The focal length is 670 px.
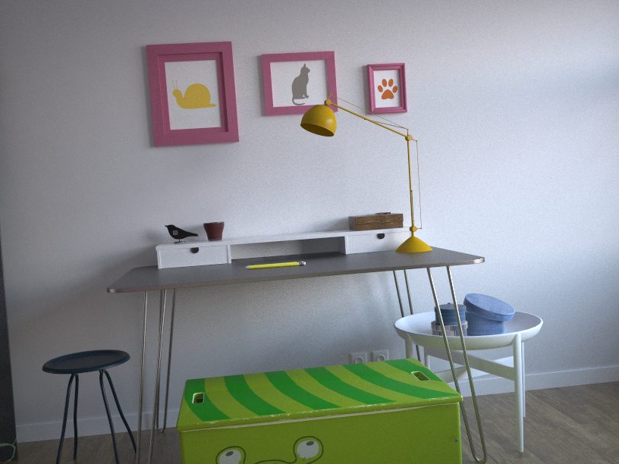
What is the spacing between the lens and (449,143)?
3.18m

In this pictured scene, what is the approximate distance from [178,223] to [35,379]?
0.95m

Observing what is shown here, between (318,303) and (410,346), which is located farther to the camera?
(318,303)

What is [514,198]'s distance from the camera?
127 inches

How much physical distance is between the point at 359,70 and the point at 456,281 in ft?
3.56

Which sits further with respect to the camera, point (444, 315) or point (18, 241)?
point (18, 241)

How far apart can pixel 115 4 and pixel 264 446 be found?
6.78ft

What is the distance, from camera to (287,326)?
10.2 ft

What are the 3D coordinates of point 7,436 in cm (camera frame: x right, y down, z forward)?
(-126, 86, 276)

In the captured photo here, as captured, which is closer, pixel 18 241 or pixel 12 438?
pixel 12 438

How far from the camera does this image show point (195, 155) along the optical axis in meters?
3.03

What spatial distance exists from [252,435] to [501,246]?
5.98 feet

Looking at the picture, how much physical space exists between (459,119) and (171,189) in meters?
1.37

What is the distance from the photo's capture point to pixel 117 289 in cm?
221

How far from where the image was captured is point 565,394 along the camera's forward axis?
3167 mm

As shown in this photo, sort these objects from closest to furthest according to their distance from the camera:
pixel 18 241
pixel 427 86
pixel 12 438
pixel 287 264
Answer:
pixel 287 264
pixel 12 438
pixel 18 241
pixel 427 86

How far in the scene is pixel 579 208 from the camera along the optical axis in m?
3.27

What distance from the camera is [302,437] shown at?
6.11 ft

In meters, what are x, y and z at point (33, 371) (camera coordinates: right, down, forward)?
(-1.24, 0.63, 2.97)

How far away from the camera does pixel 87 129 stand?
296 cm

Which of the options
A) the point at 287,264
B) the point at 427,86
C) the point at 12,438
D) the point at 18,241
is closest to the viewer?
the point at 287,264

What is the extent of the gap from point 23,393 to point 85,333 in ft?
1.27

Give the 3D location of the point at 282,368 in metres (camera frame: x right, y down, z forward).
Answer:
(-0.13, 0.64, 3.12)
